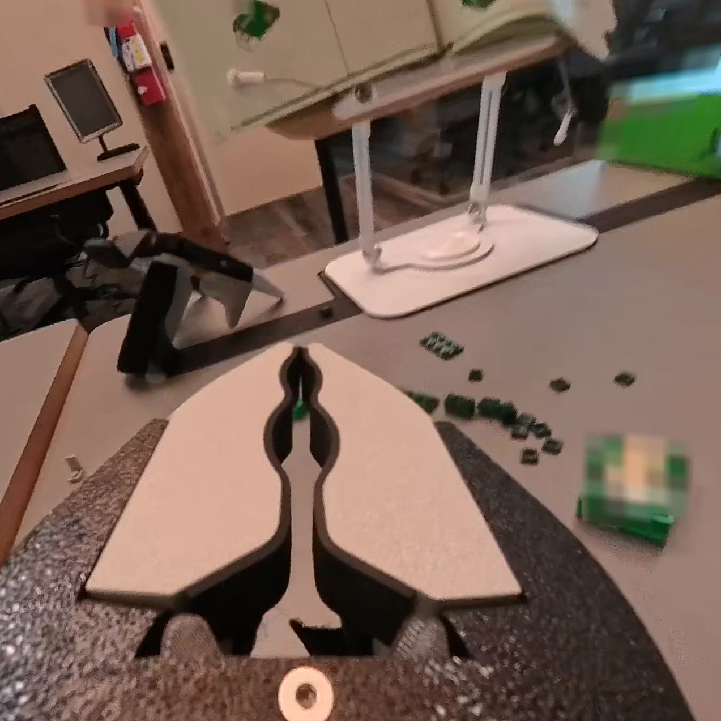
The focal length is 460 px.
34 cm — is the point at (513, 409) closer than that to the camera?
yes
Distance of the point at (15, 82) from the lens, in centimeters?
279.2
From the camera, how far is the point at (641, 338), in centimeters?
32.0
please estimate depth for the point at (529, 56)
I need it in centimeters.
40.7
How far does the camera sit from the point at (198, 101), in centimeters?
30.7
